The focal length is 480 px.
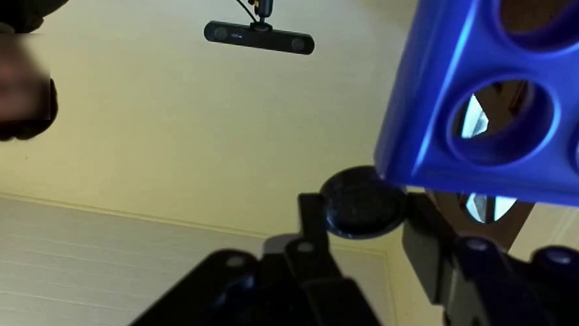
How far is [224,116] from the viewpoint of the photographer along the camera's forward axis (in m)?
2.05

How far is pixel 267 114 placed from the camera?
2031mm

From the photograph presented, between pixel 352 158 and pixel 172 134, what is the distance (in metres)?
0.80

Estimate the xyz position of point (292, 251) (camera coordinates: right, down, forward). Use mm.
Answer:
(1, 23, 125)

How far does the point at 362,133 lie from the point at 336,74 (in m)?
0.30

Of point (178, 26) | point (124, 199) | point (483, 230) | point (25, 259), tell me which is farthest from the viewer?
point (124, 199)

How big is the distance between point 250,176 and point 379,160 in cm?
209.1

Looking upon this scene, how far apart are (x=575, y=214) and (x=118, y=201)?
195.2 centimetres

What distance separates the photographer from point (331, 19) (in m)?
1.80

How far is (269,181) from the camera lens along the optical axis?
7.299ft

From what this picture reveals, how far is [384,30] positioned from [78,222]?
1.66m

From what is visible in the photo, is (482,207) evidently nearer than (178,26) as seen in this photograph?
Yes

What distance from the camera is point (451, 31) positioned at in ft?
0.36

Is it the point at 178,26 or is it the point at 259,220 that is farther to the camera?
the point at 259,220

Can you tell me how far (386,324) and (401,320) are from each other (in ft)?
0.23

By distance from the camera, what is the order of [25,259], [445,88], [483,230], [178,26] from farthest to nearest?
[25,259] > [178,26] > [483,230] > [445,88]

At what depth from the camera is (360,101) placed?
6.511ft

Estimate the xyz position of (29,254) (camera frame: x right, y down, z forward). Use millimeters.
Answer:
(-1155, 409, 2112)

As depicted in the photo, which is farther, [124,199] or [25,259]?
[124,199]

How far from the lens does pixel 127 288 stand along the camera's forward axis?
80.69 inches

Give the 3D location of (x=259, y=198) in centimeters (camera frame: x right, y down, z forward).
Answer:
(-14.4, 16.7, 228.0)

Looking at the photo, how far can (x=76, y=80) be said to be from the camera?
1.99 meters

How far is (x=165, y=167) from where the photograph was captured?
221.1 cm
